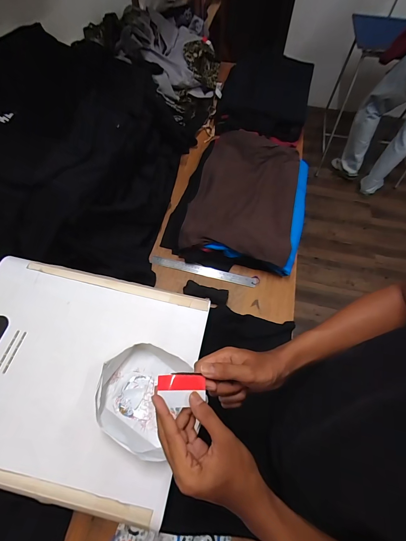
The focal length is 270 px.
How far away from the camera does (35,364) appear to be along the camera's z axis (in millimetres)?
532

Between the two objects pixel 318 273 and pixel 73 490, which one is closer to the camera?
pixel 73 490

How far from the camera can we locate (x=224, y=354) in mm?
379

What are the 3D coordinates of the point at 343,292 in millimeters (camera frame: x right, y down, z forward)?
(861, 134, 1640)

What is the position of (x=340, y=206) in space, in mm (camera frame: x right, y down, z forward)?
(1003, -466, 1951)

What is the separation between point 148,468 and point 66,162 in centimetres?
64.2

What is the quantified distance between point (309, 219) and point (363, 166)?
2.219 feet

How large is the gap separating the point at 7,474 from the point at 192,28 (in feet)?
5.710

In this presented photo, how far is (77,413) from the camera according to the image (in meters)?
0.497

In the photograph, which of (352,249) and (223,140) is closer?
(223,140)

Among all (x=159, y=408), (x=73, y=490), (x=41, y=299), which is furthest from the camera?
(x=41, y=299)

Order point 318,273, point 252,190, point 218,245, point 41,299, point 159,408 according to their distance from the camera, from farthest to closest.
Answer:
1. point 318,273
2. point 252,190
3. point 218,245
4. point 41,299
5. point 159,408

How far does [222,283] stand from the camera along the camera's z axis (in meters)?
0.792

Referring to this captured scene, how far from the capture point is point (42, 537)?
20.95 inches

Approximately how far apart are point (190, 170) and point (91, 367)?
0.769m

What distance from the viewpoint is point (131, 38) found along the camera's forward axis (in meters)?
0.991

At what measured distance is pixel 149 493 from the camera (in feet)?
1.447

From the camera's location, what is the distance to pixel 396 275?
1.735 metres

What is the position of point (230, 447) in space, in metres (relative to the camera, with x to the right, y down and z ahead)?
(0.031, 0.200, 0.303)

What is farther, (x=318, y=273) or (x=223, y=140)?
(x=318, y=273)

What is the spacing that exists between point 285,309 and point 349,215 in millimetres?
1490

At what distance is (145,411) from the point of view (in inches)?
19.22

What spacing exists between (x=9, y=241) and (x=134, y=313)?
1.220 ft
